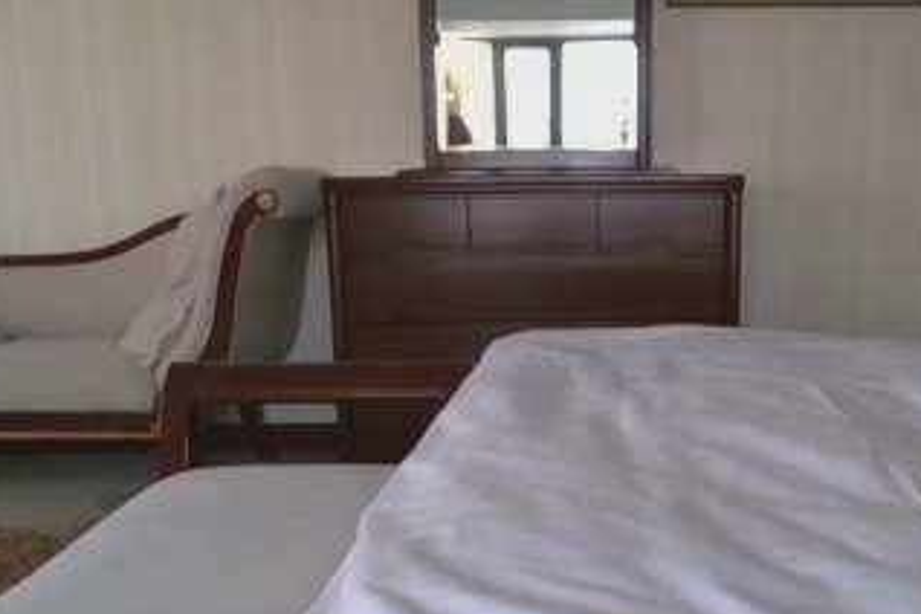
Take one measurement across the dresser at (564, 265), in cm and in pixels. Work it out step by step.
Real size ≈ 113.4 cm
Opposite edges: (331, 265), (737, 265)
Size in pixels = 737 - 331 = 406 px
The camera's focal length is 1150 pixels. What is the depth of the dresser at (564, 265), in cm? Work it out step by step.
Distance from the camera = focal length · real size / size in pixels = 1150 · 113.4 / 406 = 321.2 cm
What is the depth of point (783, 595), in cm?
67.3
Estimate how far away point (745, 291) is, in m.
3.69
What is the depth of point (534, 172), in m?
3.25
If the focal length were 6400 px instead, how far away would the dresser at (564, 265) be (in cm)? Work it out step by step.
Distance from the camera = focal length · real size / size in pixels = 6400 · 113.4 / 406 = 1787.6 cm
